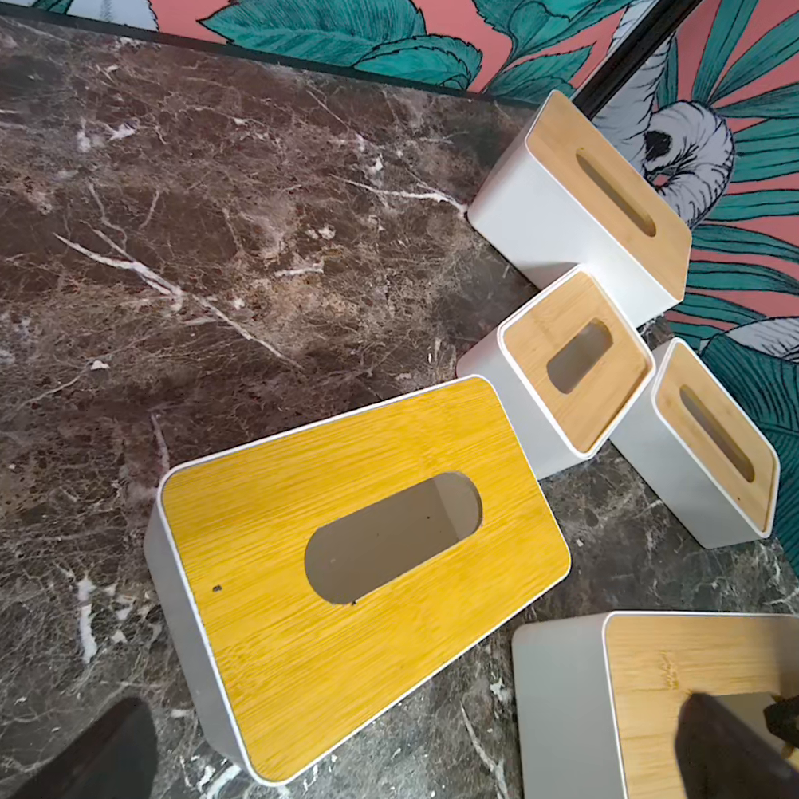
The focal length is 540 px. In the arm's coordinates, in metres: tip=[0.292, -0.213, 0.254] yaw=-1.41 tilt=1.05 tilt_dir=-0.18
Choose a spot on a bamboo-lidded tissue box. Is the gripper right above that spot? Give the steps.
Bamboo-lidded tissue box: pixel (677, 676)
Spot straight below the gripper: (223, 724)
Offset right in the image: about 0.271 m
Offset up in the image: about 0.024 m
Image right, in the arm's axes = (cos(yaw), sin(yaw)) = (cos(-1.41), sin(-1.41)) = (0.160, -0.987)
Image up, in the arm's axes = (-sin(yaw), cos(yaw)) = (0.987, 0.160)
Move = offset right * image right + offset up * image up = 0.271 * (0.160, -0.987) + 0.024 * (0.987, 0.160) = (0.067, -0.264) m
New position = tip + move = (0.292, -0.213) + (0.067, -0.264) = (0.359, -0.477) m
Distance to move = sqrt(0.067^2 + (-0.264)^2) = 0.272 m
Lined up (within 0.02 m)? 0.272 >= 0.02, so no
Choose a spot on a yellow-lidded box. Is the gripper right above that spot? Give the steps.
Yellow-lidded box: pixel (364, 568)
Spot straight below the gripper: (223, 724)
Offset right in the image: about 0.053 m
Offset up in the image: about 0.060 m
Image right, in the arm's axes = (cos(yaw), sin(yaw)) = (cos(-1.41), sin(-1.41)) = (0.160, -0.987)
Image up, in the arm's axes = (-sin(yaw), cos(yaw)) = (0.987, 0.160)
Move = offset right * image right + offset up * image up = 0.053 * (0.160, -0.987) + 0.060 * (0.987, 0.160) = (0.068, -0.043) m
New position = tip + move = (0.292, -0.213) + (0.068, -0.043) = (0.360, -0.256) m
Distance to move = sqrt(0.068^2 + (-0.043)^2) = 0.080 m
Lined up (within 0.02 m)? 0.080 >= 0.02, so no
